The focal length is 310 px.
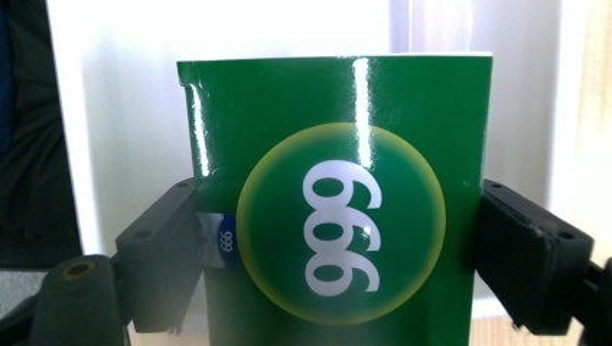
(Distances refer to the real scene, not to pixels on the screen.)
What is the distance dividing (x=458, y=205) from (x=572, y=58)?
0.245 meters

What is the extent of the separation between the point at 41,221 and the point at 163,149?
197 millimetres

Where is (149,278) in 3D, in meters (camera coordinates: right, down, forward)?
(-0.033, 0.022, 0.065)

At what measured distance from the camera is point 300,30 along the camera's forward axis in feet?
0.751

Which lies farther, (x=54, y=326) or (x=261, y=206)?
(x=261, y=206)

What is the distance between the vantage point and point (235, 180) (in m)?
0.079

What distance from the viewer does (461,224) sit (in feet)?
0.267

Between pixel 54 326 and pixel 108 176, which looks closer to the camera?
pixel 54 326

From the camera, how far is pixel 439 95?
74 millimetres

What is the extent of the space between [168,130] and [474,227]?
218mm

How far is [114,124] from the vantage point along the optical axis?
23.4 centimetres

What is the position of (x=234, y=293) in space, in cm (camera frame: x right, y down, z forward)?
(-1.9, 3.3, 8.6)

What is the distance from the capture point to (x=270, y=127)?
0.076 metres

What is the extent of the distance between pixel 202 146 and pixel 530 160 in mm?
265

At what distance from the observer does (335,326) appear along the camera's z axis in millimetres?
85

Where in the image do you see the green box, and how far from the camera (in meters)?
(339, 209), 0.078 meters

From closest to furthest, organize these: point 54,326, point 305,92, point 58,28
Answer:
point 54,326 < point 305,92 < point 58,28

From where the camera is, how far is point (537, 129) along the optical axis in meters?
0.244
